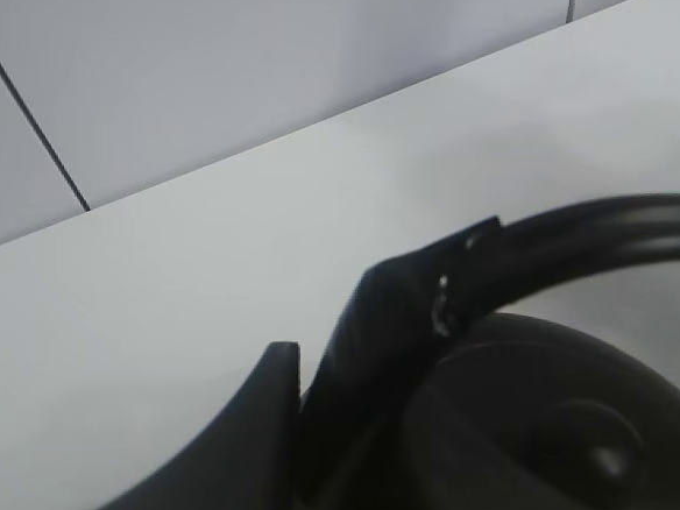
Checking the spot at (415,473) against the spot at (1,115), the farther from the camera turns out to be the spot at (1,115).
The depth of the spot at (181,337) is 32 cm.
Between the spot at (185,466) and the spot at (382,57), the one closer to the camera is the spot at (185,466).
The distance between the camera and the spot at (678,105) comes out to 38 cm.
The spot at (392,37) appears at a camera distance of 42 cm.
